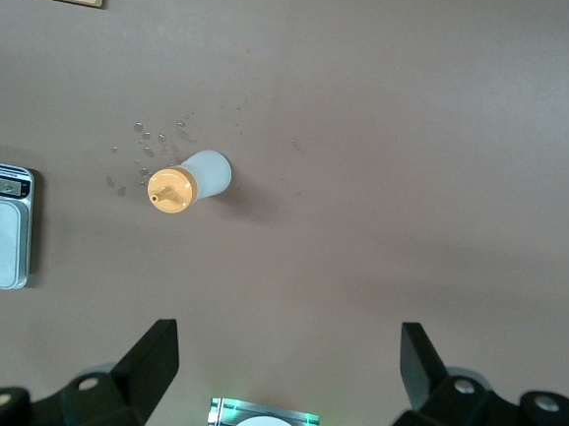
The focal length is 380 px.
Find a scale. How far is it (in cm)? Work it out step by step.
Location: (16, 179)
Opposite edges: (17, 167), (17, 287)
Span in pixels = 287 - 167 = 120 px
Actual span ≈ 19.4 cm
Depth = focal length * actual span / span in pixels = 380 * 19.4 / 120 = 61.4 cm
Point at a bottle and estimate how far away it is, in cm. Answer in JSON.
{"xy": [204, 175], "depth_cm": 49.0}
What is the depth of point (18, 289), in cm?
64.6
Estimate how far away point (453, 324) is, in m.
0.641
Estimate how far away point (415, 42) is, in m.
0.558
